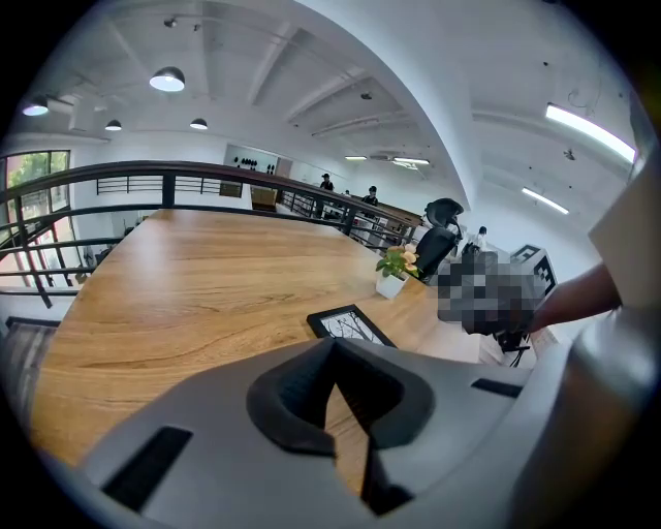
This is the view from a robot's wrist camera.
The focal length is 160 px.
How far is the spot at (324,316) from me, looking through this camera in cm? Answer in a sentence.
The camera is 26.5 cm from the spot at (324,316).
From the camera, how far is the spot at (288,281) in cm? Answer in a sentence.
It's about 34.0 cm away.
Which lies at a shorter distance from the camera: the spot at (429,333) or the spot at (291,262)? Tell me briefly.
Closer: the spot at (429,333)
